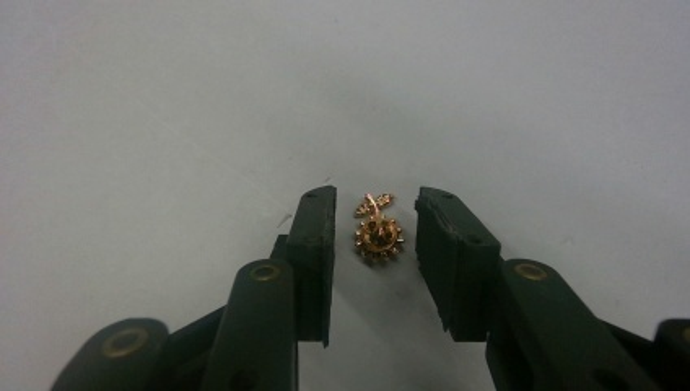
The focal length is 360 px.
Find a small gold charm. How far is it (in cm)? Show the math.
Pixel: (379, 240)
Edges: (379, 197), (379, 259)
Size in the image = 259 - 197 = 62 px
Physical size ≈ 2.0 cm
Distance = focal length * physical size / size in the image = 360 * 2.0 / 62 = 11.6 cm
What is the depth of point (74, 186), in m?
0.12
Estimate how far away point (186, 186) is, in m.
0.12
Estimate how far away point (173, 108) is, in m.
0.13
